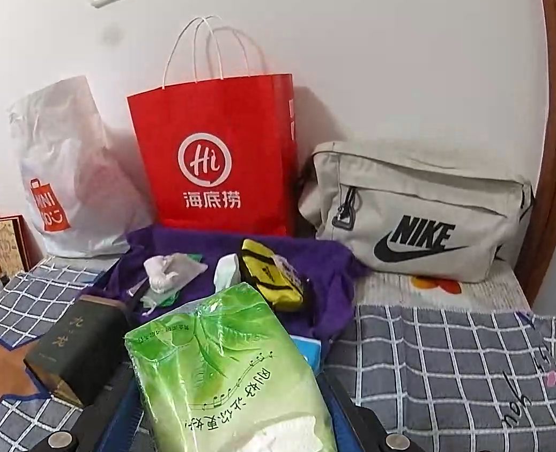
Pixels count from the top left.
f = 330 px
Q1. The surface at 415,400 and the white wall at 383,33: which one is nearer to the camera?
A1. The surface at 415,400

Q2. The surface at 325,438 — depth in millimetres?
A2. Approximately 81 mm

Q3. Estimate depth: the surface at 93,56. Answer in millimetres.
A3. Approximately 537 mm

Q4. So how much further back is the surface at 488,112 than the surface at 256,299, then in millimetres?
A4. Approximately 354 mm

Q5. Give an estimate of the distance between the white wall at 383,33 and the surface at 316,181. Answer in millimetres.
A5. Approximately 286 mm

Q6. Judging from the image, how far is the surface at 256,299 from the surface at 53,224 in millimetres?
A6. Approximately 530 mm

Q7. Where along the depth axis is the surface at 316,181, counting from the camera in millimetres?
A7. Approximately 529 mm

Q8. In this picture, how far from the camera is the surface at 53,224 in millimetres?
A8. Approximately 487 mm

